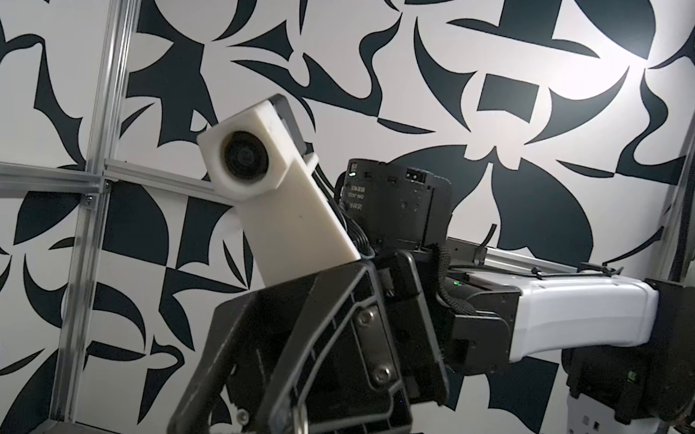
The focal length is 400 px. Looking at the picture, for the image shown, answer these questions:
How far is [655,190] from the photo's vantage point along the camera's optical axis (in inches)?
30.86

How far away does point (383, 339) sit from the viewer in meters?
0.157

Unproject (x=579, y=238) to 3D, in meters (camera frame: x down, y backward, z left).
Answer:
(0.040, -0.775, -0.408)

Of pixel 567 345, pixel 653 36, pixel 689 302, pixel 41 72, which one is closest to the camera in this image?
pixel 567 345

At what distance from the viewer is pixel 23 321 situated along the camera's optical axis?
0.577 metres

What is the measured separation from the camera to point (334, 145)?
2.428 ft

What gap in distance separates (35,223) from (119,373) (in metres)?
0.314

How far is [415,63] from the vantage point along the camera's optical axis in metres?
0.748

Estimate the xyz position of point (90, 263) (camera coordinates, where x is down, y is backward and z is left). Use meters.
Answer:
(0.081, -0.699, 0.485)

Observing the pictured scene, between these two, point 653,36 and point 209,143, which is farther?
point 653,36

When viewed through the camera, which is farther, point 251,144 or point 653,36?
point 653,36

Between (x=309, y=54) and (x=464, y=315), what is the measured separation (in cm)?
58.9

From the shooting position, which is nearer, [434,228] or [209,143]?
[209,143]

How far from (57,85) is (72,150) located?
102 mm

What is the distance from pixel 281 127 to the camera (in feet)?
0.554

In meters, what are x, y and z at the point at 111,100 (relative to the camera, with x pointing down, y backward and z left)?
(-0.194, -0.689, 0.425)

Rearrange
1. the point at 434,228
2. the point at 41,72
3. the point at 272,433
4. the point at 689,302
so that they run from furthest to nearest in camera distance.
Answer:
the point at 41,72, the point at 689,302, the point at 434,228, the point at 272,433

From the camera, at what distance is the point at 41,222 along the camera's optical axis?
588mm

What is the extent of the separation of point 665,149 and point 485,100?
0.324m

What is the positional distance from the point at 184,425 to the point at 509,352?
0.806ft

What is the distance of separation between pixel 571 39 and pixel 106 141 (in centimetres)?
83.0

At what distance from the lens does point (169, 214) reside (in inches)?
28.34

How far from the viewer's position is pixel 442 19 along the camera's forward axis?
29.52 inches
